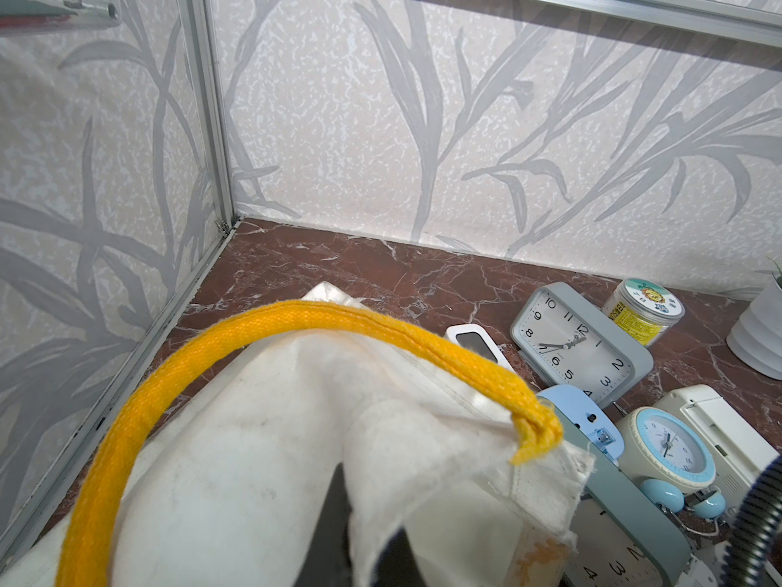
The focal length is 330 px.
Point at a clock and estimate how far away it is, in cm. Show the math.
Pixel: (579, 351)
Edges: (549, 383), (605, 315)
Size in the image = √((605 - 549)² + (383 - 315)²) = 88 px
Physical size ≈ 11.0 cm
Depth = focal length · physical size / size in the image = 330 · 11.0 / 88 = 41.2 cm
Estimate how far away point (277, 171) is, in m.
0.627
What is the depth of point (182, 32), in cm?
46.8
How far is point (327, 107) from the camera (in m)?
0.555
